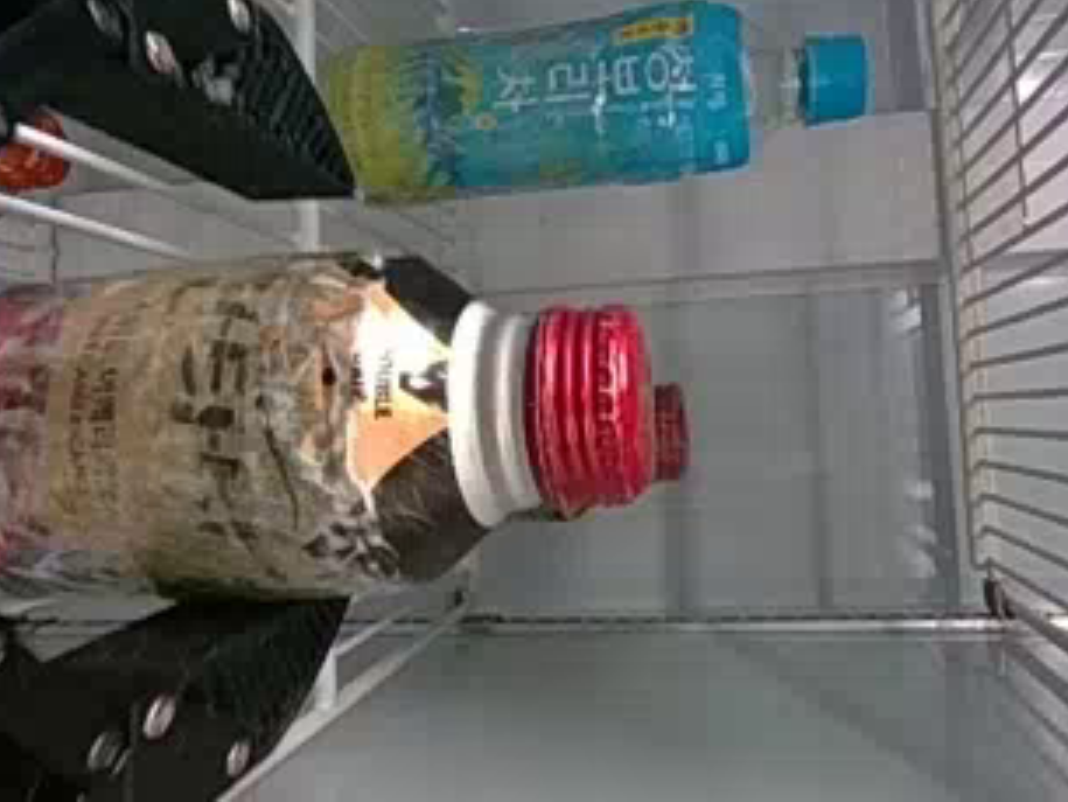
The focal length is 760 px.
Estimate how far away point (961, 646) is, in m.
0.356
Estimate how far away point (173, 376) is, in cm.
12.2
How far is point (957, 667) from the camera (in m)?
0.327
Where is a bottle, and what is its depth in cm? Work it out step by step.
Location: (632, 96)
Opposite edges: (587, 21), (610, 181)
Span in pixels = sqrt((610 - 587)^2 + (181 - 21)^2) = 162 px
True span ≈ 5.8 cm
Distance = focal length * true span / span in pixels = 760 * 5.8 / 162 = 27.2 cm
